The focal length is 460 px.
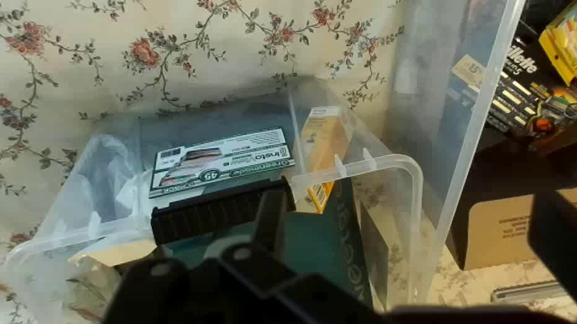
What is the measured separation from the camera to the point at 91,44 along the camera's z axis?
0.547 meters

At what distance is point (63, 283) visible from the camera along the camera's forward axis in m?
0.448

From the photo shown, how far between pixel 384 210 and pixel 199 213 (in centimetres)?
27.6

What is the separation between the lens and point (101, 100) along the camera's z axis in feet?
1.939

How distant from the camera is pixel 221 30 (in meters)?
0.569

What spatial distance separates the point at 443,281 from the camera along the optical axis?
919 millimetres

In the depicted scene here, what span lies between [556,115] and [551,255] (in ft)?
1.858

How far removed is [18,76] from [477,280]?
0.875 meters

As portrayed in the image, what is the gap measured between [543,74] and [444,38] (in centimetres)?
18.7

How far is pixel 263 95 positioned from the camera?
2.078 feet

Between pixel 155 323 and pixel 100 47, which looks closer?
pixel 155 323

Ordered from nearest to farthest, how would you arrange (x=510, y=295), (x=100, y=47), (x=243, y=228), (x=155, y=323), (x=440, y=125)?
(x=155, y=323) < (x=243, y=228) < (x=440, y=125) < (x=100, y=47) < (x=510, y=295)

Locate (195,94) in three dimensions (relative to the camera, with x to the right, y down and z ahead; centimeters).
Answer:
(-12.1, -8.9, 61.3)

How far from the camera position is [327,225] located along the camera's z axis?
1.947 ft

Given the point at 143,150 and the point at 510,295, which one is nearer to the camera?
the point at 143,150

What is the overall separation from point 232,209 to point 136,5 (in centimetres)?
27.9

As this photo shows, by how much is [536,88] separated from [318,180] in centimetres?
36.6

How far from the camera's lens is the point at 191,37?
0.565 meters

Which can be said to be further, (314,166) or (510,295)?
(510,295)

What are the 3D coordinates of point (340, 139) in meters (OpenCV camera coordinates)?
(0.060, -0.026, 0.524)

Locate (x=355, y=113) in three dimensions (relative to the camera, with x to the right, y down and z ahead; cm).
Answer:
(10.0, -7.2, 67.0)

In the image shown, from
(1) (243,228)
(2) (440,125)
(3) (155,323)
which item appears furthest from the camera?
(2) (440,125)

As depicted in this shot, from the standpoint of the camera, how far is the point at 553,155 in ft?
2.122
